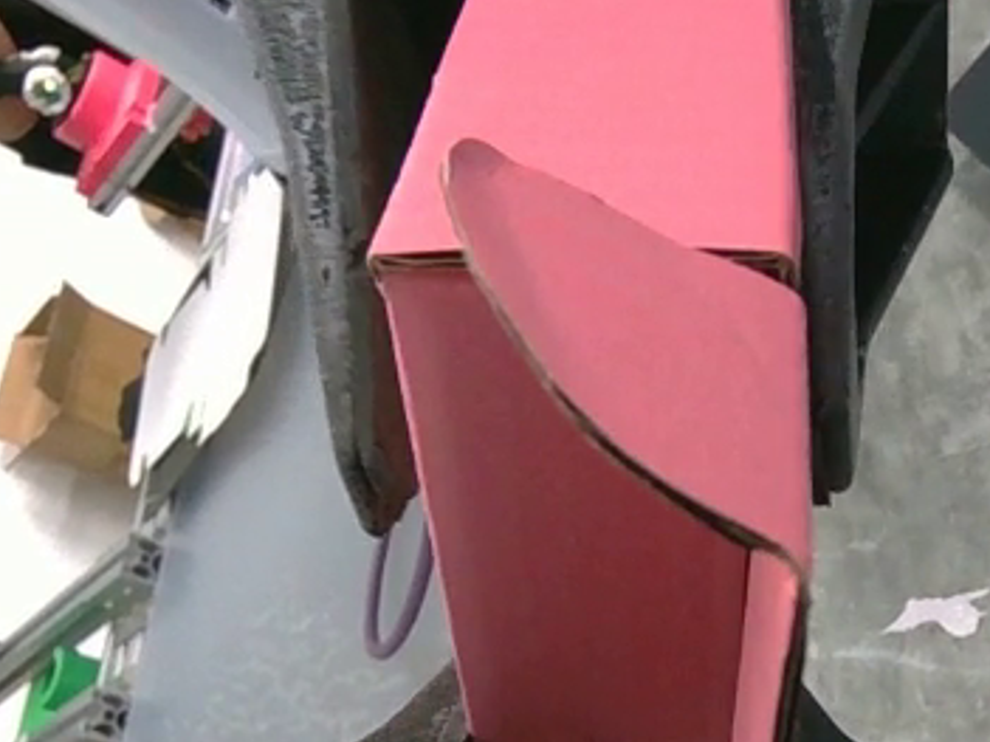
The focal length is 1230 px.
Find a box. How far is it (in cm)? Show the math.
Position in the image: (77, 356)
Edge pixels: (53, 459), (95, 309)
Apparent span = √((95 - 53)² + (459 - 309)²) = 156 px
Real span ≈ 35.3 cm
Depth = focal length · real span / apparent span = 1230 · 35.3 / 156 = 278.3 cm
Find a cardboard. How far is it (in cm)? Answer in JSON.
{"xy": [599, 354], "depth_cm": 6.9}
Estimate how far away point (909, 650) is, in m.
0.372
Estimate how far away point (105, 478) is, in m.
2.821
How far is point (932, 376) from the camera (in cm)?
40.8
